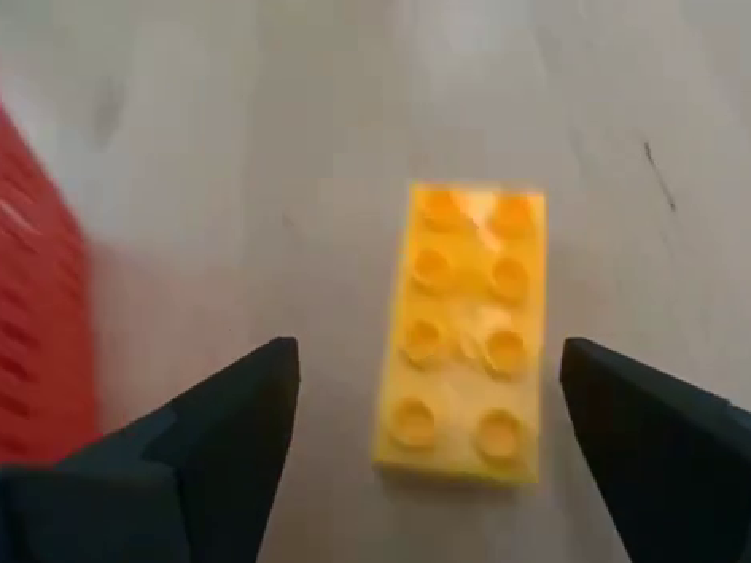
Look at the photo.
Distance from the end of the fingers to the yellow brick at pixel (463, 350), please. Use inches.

0.4 in.

